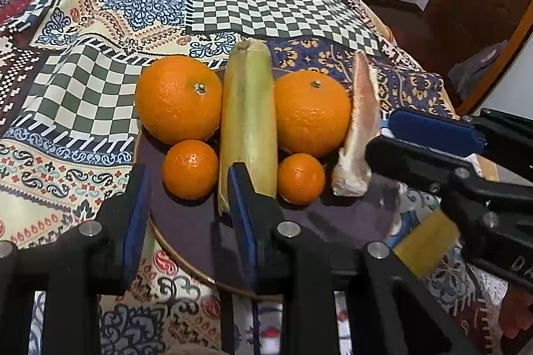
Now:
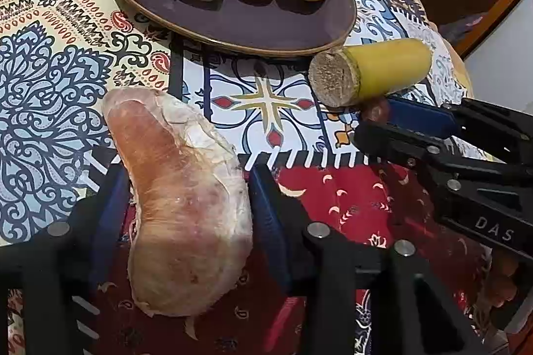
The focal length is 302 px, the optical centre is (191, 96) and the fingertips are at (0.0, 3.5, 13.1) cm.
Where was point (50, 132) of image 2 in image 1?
out of view
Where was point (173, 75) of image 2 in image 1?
[224, 321]
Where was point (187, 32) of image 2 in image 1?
[237, 292]
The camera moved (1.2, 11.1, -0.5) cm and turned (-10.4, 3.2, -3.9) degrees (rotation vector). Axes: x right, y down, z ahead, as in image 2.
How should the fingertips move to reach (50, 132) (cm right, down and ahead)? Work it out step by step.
Same point in image 1: out of view, so can't triangulate
Depth by eye ≈ 12.5 cm
Right of the camera ≈ -6.4 cm
Down from the camera ≈ 1.6 cm
From the fingertips = (right, down, depth) − fingertips = (-6.4, 1.6, 12.5) − (0.0, 3.5, 13.1) = (-6.4, -1.9, -0.6) cm
Between the fingers? no
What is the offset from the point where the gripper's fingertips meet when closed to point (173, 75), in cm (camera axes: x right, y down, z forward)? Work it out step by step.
Same point in image 1: (224, 321)
Lens distortion: too large to triangulate
Depth by eye ≈ 16.0 cm
Right of the camera = (x − centre x) × depth / focal length = (173 − 191) × 16.0 / 302 = -1.0 cm
Down from the camera = (y − centre y) × depth / focal length = (75 − 96) × 16.0 / 302 = -1.1 cm
From the fingertips = (right, down, depth) − fingertips = (-1.0, -1.1, 16.0) − (0.0, 3.5, 13.1) = (-1.0, -4.6, 2.9) cm
Between the fingers? no
